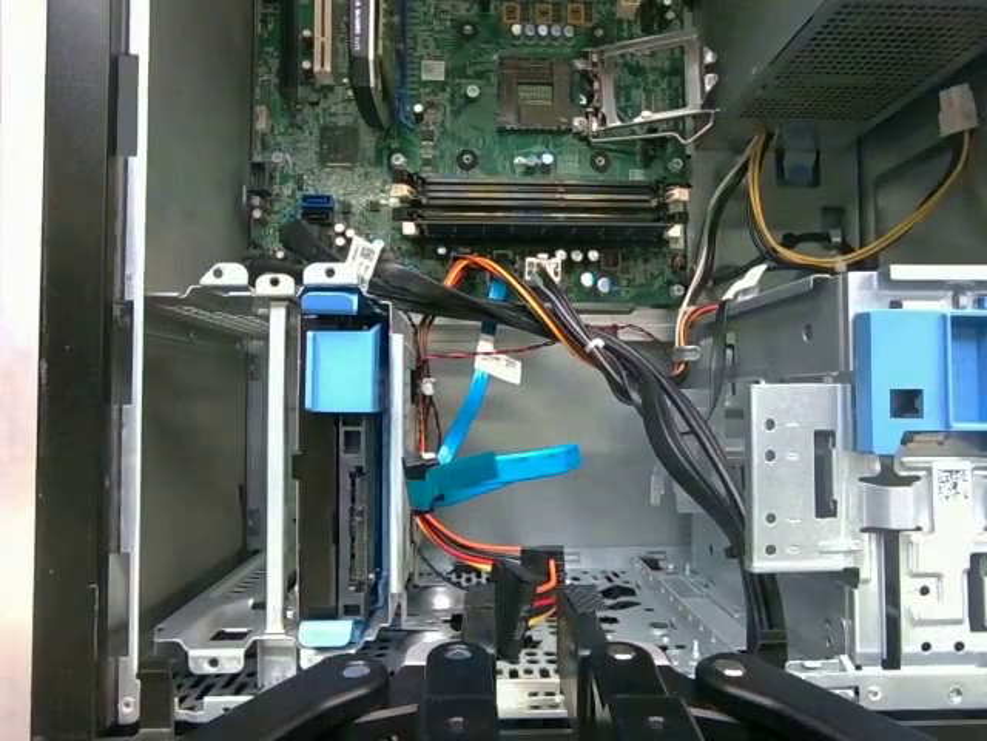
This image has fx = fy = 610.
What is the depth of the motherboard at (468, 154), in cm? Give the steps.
Real size ≈ 24.2 cm
Edge pixels: (253, 154), (687, 154)
Apparent size = 687 - 253 = 434 px
Depth = focal length × real size / apparent size = 610 × 24.2 / 434 = 34.0 cm
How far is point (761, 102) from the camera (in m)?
0.30
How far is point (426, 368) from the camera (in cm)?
28.2
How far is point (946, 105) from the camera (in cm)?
27.7
